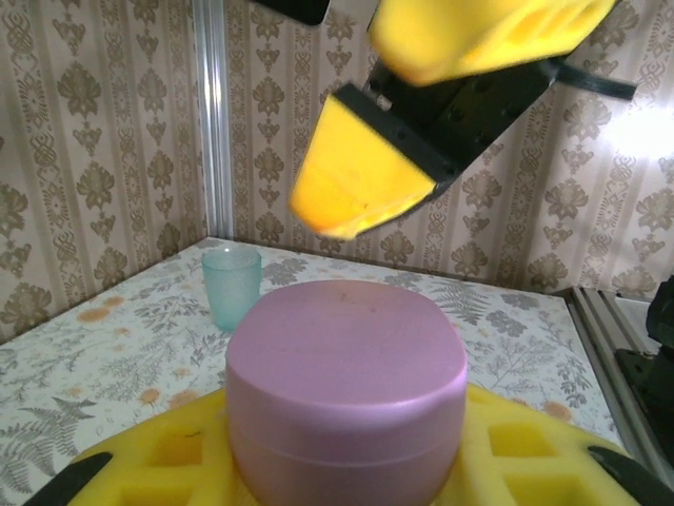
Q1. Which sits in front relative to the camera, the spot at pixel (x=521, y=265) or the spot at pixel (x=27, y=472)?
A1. the spot at pixel (x=27, y=472)

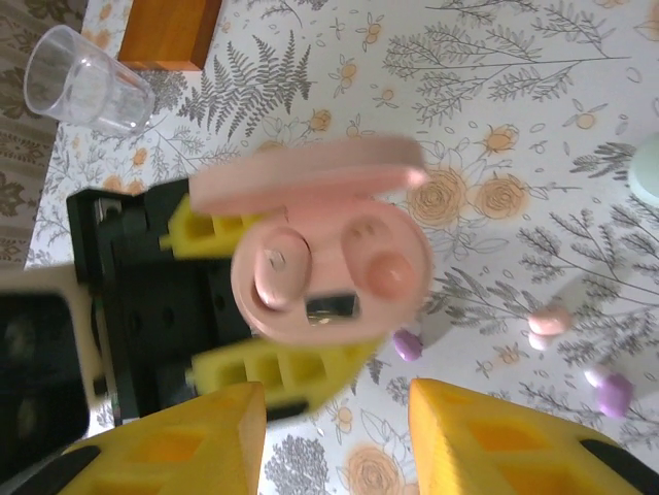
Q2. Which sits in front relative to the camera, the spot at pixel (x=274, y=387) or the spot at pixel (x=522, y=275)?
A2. the spot at pixel (x=274, y=387)

